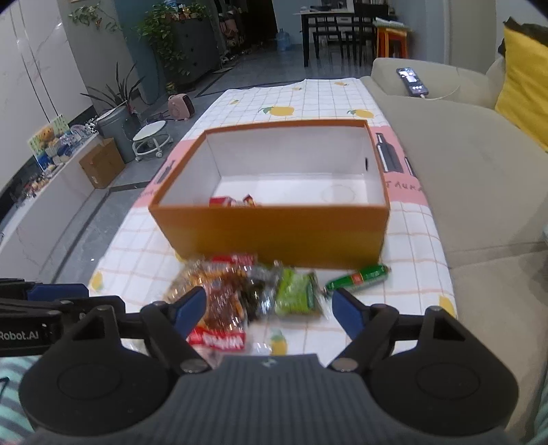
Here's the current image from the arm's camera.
Prompt: Check whether the distance from the camera to the green packet at [296, 296] exceeds 600 millimeters.
A) Yes
B) No
Response: B) No

Prompt: Check whether the distance from the camera to the beige sofa at [462, 177] exceeds 220 millimeters.
A) No
B) Yes
Response: B) Yes

Prompt: Check whether the distance from the camera to the open orange box at [274, 229] exceeds 600 millimeters.
A) Yes
B) No
Response: B) No

Prompt: Check whether the distance from the camera to the green sausage stick at [359, 277] exceeds 600 millimeters.
A) No
B) Yes
Response: A) No

Prompt: Check whether the distance from the camera to point [89, 320] exceeds 100 millimeters.
A) No
B) Yes
Response: A) No

Prompt: Check whether the distance from the camera to the red-labelled packet at [219, 338] exceeds 100 millimeters.
A) No
B) Yes
Response: B) Yes

Prompt: Is point [459, 180] farther from the camera than the cardboard box at [101, 164], or is it the other way around?
A) the cardboard box at [101, 164]
B) point [459, 180]
Response: A) the cardboard box at [101, 164]

Prompt: distance from camera to the phone at [412, 82]?
A) 733 millimeters
B) 1670 millimeters
C) 2520 millimeters
D) 1107 millimeters
Response: A) 733 millimeters

